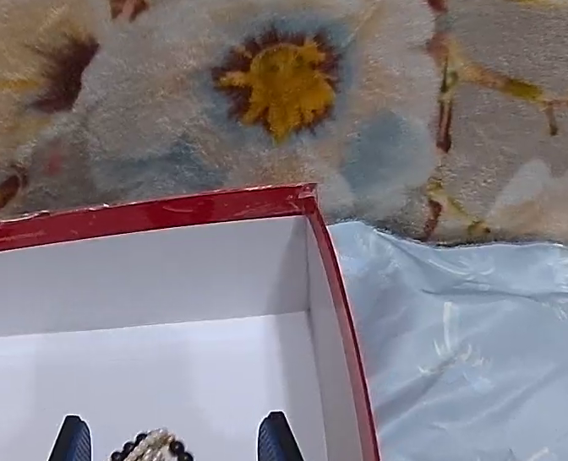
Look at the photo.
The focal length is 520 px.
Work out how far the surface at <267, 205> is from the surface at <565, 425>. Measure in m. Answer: roughly 0.203 metres
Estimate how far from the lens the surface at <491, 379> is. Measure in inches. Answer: Depth: 10.4 inches.
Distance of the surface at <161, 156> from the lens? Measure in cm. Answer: Around 31.7 centimetres.
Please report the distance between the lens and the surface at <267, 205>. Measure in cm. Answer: It's 27.1 centimetres away.
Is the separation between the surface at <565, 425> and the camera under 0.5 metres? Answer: yes
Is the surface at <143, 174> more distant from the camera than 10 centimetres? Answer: yes
